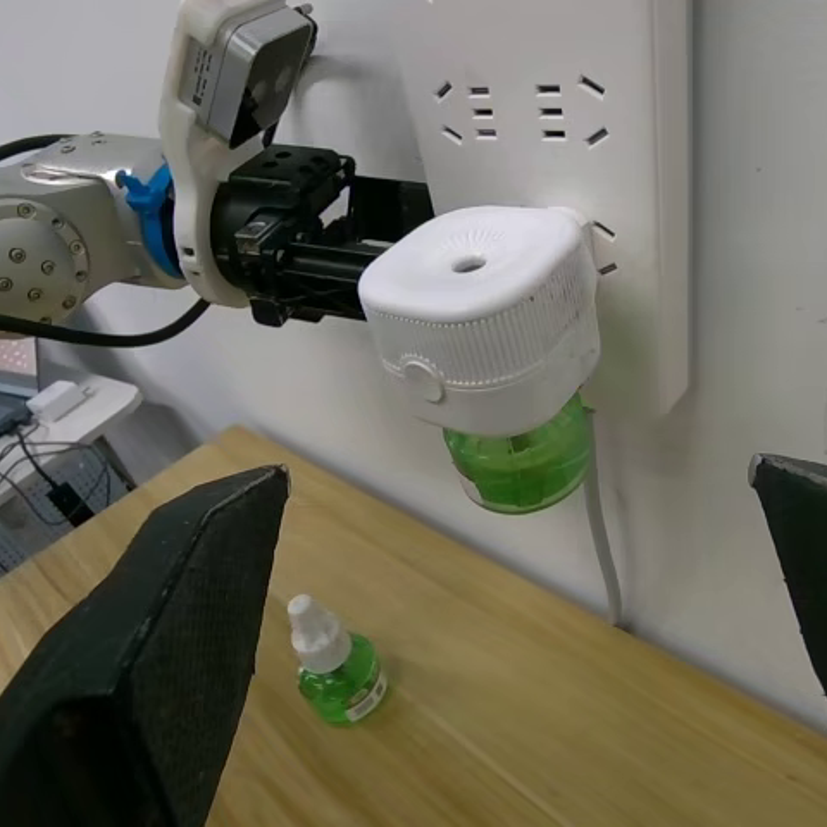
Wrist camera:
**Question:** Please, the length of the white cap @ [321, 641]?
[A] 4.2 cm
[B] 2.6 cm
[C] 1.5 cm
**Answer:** [A] 4.2 cm

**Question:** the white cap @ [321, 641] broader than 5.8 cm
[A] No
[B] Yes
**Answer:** [A] No

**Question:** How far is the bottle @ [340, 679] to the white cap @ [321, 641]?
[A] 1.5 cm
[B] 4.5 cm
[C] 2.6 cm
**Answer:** [C] 2.6 cm

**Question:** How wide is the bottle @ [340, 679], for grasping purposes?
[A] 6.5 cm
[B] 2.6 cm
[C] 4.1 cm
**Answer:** [C] 4.1 cm

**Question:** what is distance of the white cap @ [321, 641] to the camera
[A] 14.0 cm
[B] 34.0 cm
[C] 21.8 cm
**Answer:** [B] 34.0 cm

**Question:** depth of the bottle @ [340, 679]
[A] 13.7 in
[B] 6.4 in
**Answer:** [A] 13.7 in

